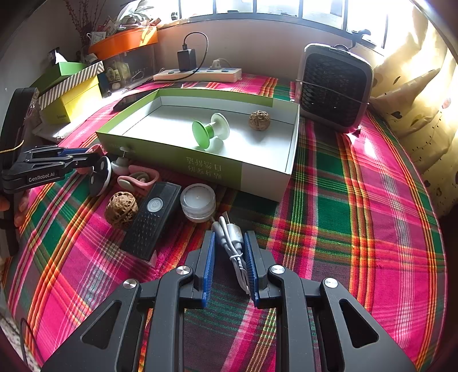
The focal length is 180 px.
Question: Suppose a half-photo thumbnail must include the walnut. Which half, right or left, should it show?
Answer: left

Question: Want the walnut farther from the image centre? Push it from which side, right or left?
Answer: right

